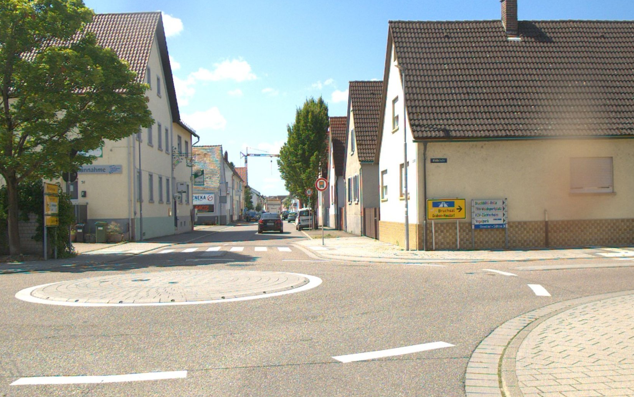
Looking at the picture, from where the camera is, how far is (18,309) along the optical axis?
981 cm

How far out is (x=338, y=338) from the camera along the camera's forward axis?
23.9ft

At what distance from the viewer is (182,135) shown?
49.4 meters

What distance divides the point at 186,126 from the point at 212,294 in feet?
126

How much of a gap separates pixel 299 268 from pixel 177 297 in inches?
241

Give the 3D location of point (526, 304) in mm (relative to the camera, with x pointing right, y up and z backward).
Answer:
(3260, -1576, -9662)

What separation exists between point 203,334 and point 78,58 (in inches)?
641

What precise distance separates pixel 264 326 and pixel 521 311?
3.82 meters

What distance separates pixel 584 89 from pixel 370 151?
1425 centimetres

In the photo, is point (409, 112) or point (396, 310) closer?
point (396, 310)

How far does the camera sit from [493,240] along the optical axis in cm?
2223

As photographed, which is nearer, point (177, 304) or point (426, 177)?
point (177, 304)

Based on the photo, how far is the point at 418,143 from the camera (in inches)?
875

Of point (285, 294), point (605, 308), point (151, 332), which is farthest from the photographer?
point (285, 294)

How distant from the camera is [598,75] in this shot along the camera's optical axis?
2457 centimetres

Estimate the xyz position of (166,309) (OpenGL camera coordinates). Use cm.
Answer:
(-228, -160, -933)

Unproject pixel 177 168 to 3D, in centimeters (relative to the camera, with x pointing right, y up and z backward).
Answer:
(-1064, 221, -4736)

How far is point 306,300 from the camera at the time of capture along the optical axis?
1021 centimetres

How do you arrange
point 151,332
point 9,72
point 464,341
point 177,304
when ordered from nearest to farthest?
point 464,341 < point 151,332 < point 177,304 < point 9,72

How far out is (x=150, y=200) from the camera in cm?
3803

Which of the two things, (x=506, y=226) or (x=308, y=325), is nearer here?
(x=308, y=325)

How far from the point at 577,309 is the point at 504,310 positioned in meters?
1.04

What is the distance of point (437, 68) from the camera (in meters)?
24.4
